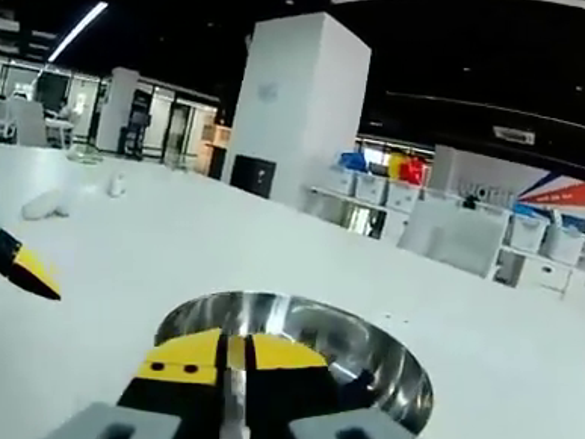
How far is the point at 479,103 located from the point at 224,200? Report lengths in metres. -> 4.70 metres
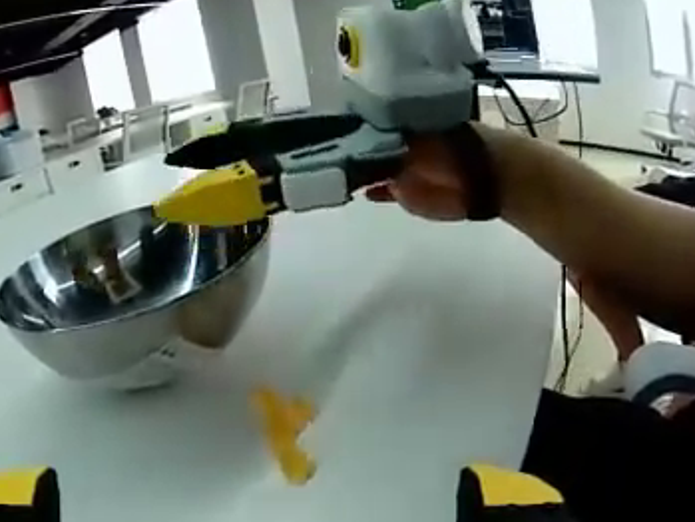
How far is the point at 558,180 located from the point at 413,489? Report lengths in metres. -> 0.21 metres
